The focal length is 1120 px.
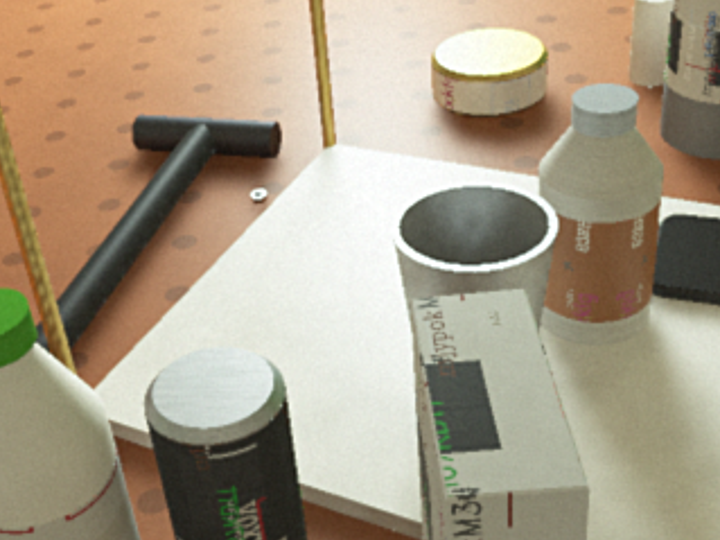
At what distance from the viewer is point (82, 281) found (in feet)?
2.164

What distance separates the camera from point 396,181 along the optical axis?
75.4 cm

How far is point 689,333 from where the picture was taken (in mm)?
607

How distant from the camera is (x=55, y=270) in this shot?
0.718 meters

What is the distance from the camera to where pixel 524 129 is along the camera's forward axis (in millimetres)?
821

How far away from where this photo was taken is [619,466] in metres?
0.532

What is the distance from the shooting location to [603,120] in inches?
21.43

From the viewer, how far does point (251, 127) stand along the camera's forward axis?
0.804m
